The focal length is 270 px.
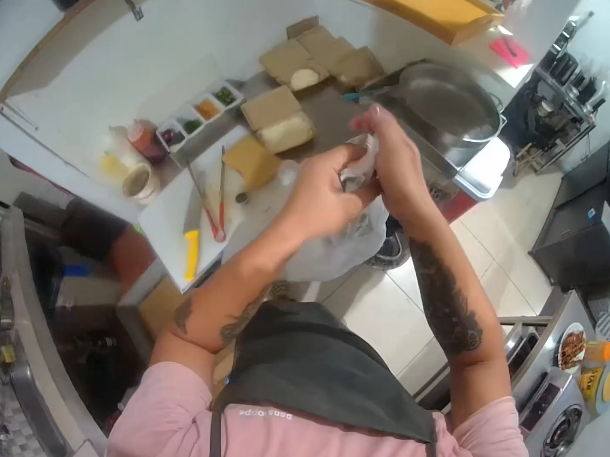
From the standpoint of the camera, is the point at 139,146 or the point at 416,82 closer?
the point at 416,82

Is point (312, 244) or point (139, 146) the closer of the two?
point (312, 244)

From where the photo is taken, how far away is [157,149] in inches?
30.18

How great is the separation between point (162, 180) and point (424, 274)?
82.6 centimetres

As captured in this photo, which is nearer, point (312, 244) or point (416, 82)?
point (312, 244)

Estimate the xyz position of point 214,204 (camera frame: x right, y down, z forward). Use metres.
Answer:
(-0.251, -0.068, 0.704)

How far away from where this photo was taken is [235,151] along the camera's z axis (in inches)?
29.85

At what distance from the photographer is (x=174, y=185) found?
73.9 cm

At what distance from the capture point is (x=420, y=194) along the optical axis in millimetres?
251

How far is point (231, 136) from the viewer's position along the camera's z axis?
0.785 metres

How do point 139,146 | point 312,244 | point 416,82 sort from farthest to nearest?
point 139,146 > point 416,82 > point 312,244

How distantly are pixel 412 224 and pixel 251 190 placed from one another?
0.517 metres

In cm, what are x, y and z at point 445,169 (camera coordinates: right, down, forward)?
(35.1, -15.6, 59.1)

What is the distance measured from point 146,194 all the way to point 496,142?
1.041 meters

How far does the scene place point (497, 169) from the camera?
56.3 centimetres

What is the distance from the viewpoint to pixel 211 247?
0.672 metres

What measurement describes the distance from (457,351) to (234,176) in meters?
0.670

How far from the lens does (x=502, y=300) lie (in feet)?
4.480

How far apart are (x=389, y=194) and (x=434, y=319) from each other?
0.168 metres

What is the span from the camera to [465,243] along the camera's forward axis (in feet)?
4.345

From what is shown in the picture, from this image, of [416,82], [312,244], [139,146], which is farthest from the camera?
[139,146]

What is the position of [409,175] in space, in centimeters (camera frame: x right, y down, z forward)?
(10.4, -5.4, 24.8)

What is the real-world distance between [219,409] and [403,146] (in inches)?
12.56
